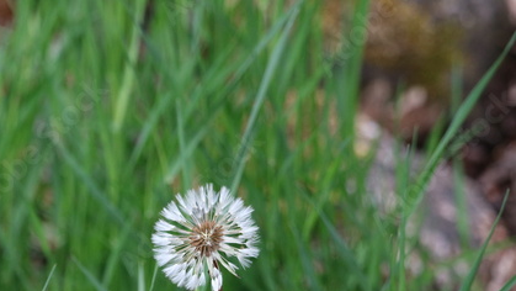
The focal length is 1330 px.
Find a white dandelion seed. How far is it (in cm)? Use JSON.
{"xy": [205, 237], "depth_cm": 47.3}
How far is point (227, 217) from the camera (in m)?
0.48
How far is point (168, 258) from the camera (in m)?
0.47
